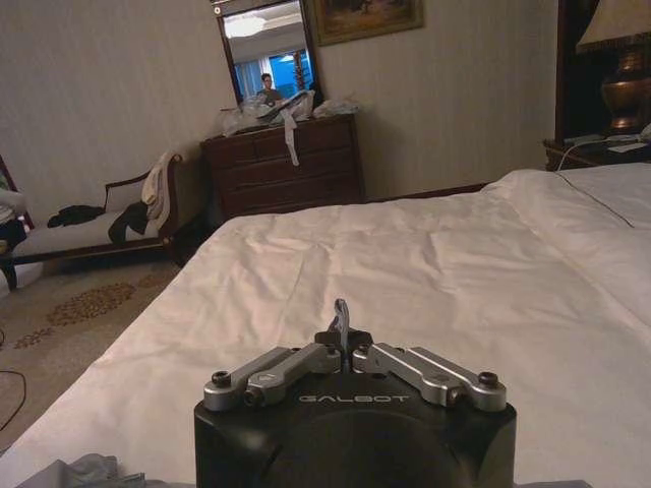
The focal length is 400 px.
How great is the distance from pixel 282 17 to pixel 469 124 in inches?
67.52

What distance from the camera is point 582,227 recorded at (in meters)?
0.925

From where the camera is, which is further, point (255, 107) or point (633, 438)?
point (255, 107)

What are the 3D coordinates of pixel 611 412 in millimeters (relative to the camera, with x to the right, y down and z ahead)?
(372, 212, 504)

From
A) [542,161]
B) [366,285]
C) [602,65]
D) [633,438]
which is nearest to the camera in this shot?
[633,438]

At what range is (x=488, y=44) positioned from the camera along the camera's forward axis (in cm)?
304.4

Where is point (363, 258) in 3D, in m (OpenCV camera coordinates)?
(0.119, 0.032, 1.100)

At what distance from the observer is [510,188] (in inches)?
57.57

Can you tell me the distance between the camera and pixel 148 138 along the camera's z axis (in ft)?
11.596

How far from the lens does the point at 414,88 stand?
3.209 m

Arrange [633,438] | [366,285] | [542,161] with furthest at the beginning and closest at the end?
[542,161] → [366,285] → [633,438]

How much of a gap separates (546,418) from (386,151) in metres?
3.093

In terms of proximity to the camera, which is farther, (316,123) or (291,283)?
(316,123)

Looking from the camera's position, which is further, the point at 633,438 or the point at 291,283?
the point at 291,283

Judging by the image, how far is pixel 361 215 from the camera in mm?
1466

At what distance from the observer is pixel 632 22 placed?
171.0 centimetres

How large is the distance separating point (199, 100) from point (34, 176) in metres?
1.835

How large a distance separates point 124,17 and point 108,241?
1.814 metres

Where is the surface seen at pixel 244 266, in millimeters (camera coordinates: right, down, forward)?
(-228, 60, 1200)

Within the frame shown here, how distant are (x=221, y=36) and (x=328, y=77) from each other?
35.51 inches

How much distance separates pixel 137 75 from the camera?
3.341m

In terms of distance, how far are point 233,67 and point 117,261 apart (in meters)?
1.963

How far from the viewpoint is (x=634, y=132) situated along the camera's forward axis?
1.921 meters
